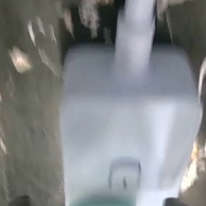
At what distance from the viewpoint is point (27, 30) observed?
0.136m

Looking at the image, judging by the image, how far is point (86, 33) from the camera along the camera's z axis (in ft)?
0.452

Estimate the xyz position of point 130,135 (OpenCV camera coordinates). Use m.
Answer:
(0.008, 0.010, 0.129)

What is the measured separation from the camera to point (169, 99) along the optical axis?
12.3 cm

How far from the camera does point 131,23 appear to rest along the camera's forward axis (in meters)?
0.118

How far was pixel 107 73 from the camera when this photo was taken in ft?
0.407

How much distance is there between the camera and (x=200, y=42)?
0.463 ft

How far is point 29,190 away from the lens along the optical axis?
0.200m

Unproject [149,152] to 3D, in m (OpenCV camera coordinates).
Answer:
(0.015, 0.016, 0.134)

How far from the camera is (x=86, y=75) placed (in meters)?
0.122

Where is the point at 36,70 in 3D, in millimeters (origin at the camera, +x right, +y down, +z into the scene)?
(-23, -11, 148)

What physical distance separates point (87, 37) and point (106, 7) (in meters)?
0.012

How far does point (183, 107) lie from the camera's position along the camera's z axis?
0.125 m
